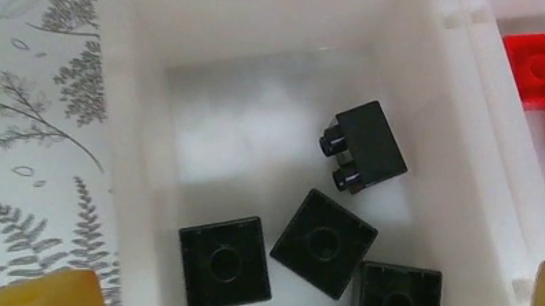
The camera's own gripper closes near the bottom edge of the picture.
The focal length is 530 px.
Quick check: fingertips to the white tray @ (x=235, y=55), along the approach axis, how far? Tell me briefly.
15.6cm forward.
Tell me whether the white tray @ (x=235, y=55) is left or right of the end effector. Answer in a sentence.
The answer is left.
